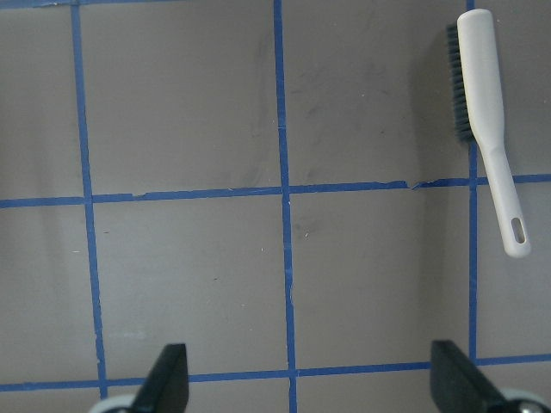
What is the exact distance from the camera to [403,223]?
19.80 inches

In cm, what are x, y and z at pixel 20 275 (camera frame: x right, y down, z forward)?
(-32.1, 8.5, 49.8)

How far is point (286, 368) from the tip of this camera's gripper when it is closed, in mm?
388

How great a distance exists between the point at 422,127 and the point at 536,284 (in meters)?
0.253

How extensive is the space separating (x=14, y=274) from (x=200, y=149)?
0.926 feet

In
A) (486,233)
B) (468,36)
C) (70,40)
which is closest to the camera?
(468,36)

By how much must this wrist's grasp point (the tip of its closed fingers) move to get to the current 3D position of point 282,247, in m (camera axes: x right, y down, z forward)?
(-0.004, -0.008, 0.342)

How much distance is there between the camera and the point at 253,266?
504 mm

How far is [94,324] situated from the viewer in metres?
0.507

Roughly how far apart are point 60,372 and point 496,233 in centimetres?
58.4

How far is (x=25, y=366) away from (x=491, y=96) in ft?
2.132

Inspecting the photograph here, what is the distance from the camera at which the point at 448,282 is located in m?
0.511

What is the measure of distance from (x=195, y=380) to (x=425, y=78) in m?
0.478

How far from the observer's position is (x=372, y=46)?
1.583 feet

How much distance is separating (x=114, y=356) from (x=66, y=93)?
0.333 m

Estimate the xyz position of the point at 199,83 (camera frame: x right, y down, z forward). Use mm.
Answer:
(-93, -150, 482)

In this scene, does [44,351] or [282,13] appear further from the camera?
[44,351]

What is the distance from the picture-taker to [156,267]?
50.1cm

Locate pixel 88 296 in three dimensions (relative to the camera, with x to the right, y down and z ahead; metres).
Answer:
(-0.237, 0.112, 0.503)

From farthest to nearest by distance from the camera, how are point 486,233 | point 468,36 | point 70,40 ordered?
point 486,233 > point 70,40 > point 468,36

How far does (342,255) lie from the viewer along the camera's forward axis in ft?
1.657

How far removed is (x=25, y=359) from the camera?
0.509 meters

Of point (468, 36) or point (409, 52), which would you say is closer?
point (468, 36)

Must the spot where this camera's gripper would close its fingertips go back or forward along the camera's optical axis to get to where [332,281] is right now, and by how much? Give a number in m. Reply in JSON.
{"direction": "forward", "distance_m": 0.347}

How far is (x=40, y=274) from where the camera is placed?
0.499 metres

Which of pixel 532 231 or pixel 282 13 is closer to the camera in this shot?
pixel 282 13

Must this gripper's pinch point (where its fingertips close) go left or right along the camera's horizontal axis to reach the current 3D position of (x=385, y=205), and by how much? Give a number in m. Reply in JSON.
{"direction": "right", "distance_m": 0.124}
